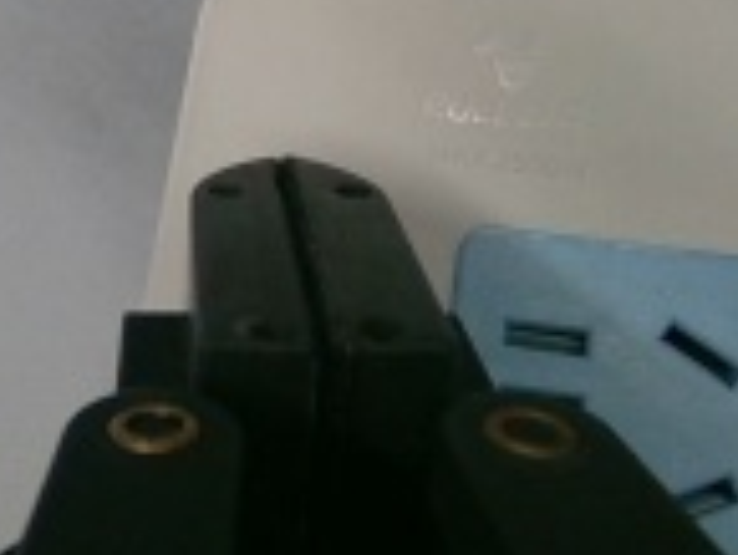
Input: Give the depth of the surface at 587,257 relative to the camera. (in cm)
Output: Around 11.6 centimeters
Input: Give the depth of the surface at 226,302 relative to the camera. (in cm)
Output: Around 7.8 centimeters
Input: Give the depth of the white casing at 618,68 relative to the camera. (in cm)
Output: Around 12.1 centimeters
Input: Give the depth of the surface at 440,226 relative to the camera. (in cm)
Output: Around 11.7 centimeters
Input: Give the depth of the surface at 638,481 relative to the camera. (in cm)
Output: Around 7.0 centimeters
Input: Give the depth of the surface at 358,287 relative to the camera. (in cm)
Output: Around 8.1 centimeters
